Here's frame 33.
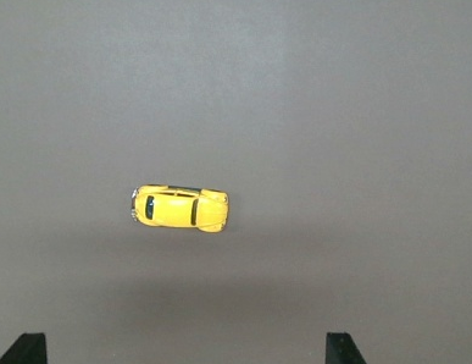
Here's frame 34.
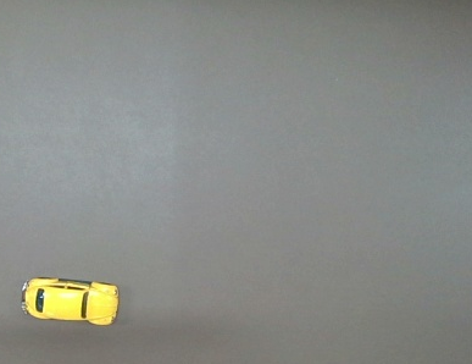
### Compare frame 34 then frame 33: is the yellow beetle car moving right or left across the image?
right

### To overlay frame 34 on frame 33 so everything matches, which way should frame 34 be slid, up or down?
up

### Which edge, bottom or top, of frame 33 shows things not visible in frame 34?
bottom

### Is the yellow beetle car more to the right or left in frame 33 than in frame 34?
right

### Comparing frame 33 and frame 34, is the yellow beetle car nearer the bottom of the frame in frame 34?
yes

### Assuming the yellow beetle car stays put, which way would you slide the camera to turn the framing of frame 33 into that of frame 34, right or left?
right

